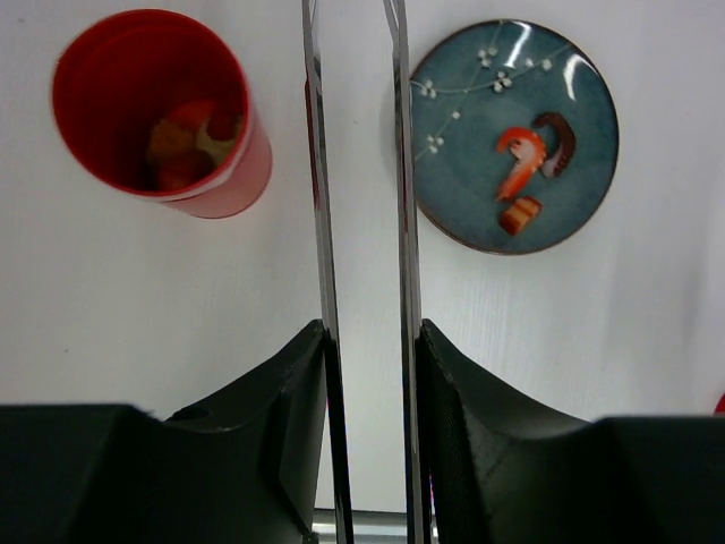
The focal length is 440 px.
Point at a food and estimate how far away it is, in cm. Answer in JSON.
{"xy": [514, 220], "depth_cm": 39.7}
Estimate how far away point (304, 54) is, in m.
0.399
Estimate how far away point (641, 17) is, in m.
0.434
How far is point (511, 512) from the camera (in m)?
0.054
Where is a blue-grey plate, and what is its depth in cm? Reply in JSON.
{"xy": [500, 74], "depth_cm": 41.0}
